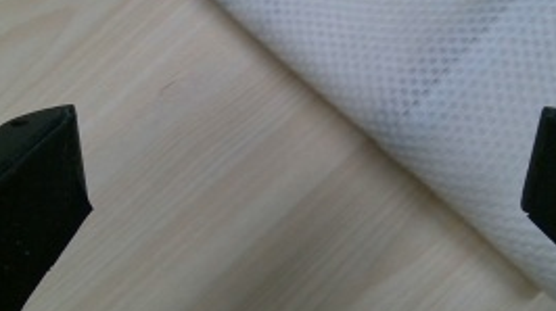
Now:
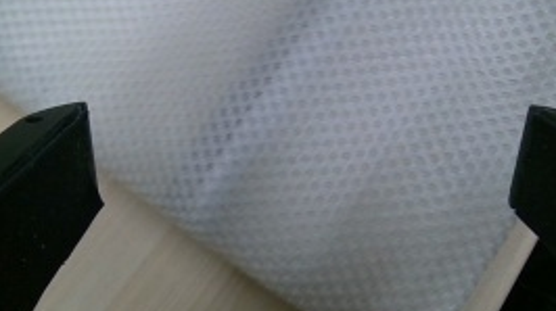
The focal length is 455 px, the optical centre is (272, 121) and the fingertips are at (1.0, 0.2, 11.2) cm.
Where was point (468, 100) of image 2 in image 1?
out of view
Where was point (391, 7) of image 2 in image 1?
out of view
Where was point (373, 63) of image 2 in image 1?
out of view
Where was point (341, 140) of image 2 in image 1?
[545, 88]
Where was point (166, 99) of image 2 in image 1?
[387, 33]
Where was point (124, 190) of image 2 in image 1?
[329, 105]
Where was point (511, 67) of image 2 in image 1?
out of view
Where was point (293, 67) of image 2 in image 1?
[505, 25]
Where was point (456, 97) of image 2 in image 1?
out of view
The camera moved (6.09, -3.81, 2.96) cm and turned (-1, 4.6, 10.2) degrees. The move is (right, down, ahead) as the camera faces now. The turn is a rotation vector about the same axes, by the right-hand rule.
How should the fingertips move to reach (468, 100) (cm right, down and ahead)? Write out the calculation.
Same point in image 1: out of view, so can't triangulate
Depth by eye ≈ 15.9 cm
Right of the camera = (x - centre x) × depth / focal length = (468 - 272) × 15.9 / 455 = 6.8 cm
Down from the camera = (y - centre y) × depth / focal length = (100 - 121) × 15.9 / 455 = -0.7 cm
Offset = (right, down, depth) - fingertips = (6.8, -0.7, 15.9) - (1.0, 0.2, 11.2) = (5.8, -0.9, 4.7) cm
Would the fingertips close on that exact spot? no
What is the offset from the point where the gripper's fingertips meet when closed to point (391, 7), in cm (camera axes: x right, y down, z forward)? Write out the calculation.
Same point in image 1: out of view, so can't triangulate
Depth by eye ≈ 16.6 cm
Right of the camera = (x - centre x) × depth / focal length = (391 - 272) × 16.6 / 455 = 4.3 cm
Down from the camera = (y - centre y) × depth / focal length = (7 - 121) × 16.6 / 455 = -4.2 cm
Offset = (right, down, depth) - fingertips = (4.3, -4.2, 16.6) - (1.0, 0.2, 11.2) = (3.3, -4.4, 5.4) cm
Would the fingertips close on that exact spot? no
